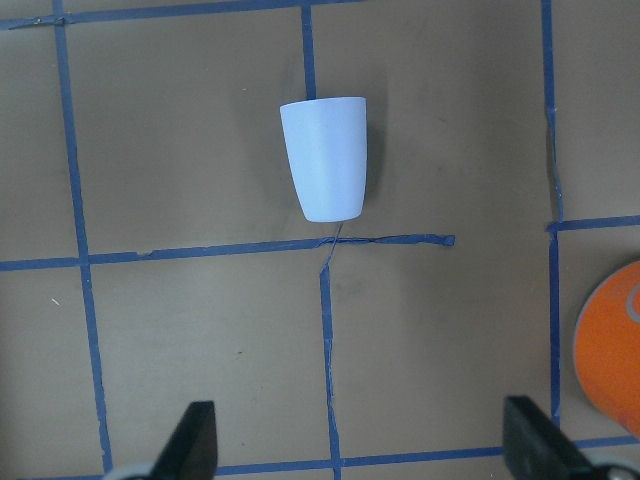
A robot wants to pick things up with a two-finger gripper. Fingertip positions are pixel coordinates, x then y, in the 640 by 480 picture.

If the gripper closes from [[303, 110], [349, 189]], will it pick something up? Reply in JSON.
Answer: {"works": false, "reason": "too_narrow"}

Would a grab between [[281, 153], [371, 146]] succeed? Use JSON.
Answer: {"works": true}

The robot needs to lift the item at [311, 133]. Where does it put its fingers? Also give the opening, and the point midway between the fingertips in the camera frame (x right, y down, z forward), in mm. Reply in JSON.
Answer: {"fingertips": [[280, 169], [375, 158]], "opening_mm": 90, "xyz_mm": [6, -73, 435]}

